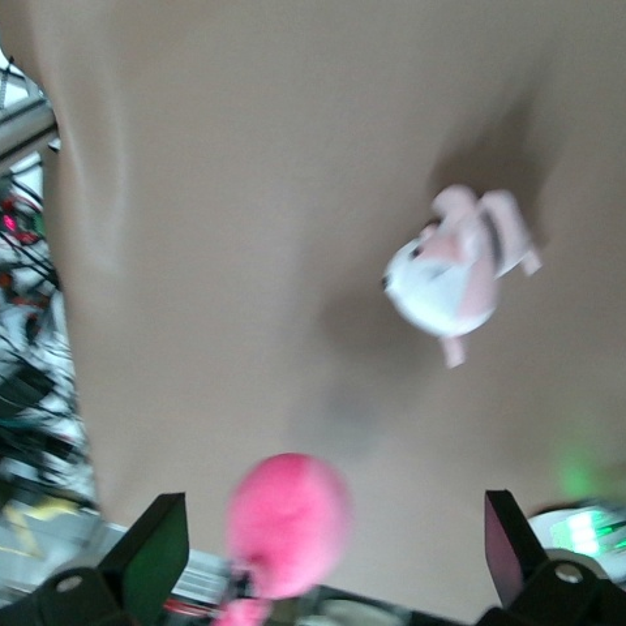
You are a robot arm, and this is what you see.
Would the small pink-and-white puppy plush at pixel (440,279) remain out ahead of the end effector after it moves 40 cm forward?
no
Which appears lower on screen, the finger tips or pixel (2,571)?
pixel (2,571)
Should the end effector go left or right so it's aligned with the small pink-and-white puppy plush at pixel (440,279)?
right
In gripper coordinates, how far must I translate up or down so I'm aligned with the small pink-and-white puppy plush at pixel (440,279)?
5.6 cm up
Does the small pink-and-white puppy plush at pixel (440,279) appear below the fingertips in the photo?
no
